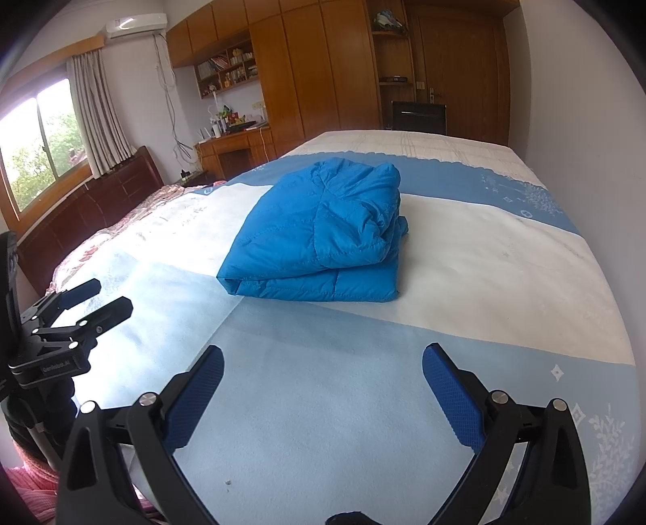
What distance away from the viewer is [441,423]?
0.586 feet

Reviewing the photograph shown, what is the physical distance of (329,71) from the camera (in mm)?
1561

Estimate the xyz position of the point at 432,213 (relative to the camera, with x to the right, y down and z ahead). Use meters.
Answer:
(0.214, -0.124, 0.443)

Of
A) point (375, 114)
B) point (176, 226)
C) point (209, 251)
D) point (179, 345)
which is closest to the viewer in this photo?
point (179, 345)

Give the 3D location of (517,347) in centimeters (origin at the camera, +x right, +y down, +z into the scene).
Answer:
(23.0, 8.4, 21.8)

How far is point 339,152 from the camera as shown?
808 millimetres

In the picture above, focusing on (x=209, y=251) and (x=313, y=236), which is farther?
(x=209, y=251)

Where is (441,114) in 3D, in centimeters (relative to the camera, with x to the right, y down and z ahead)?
(87.4, -120.0, 138.8)

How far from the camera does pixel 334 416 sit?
0.657 feet

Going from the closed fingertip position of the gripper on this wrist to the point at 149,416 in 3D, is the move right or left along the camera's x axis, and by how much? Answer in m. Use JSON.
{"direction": "left", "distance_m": 0.056}

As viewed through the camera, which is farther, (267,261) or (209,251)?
(209,251)

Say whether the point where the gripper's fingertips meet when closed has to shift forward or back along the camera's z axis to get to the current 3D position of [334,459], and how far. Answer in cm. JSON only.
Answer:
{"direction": "forward", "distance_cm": 4.0}

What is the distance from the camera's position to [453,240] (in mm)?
374

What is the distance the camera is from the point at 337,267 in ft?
0.972

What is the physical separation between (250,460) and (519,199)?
74.1 cm

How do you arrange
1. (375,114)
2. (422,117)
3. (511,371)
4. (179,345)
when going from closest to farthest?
1. (511,371)
2. (179,345)
3. (422,117)
4. (375,114)

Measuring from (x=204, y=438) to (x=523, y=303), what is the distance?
423 millimetres

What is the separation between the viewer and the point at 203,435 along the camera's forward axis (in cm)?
18.9

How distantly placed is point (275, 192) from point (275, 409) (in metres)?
0.327

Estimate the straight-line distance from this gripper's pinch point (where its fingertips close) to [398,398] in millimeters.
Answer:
128

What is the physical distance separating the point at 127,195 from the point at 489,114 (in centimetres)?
365.1

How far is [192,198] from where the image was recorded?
0.718 metres

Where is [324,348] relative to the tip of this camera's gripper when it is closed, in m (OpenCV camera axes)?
(0.000, 0.041, 0.129)

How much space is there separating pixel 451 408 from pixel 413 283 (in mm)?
250

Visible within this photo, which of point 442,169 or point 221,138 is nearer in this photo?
point 442,169

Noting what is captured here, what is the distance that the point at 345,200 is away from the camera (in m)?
0.310

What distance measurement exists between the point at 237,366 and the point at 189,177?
9.239ft
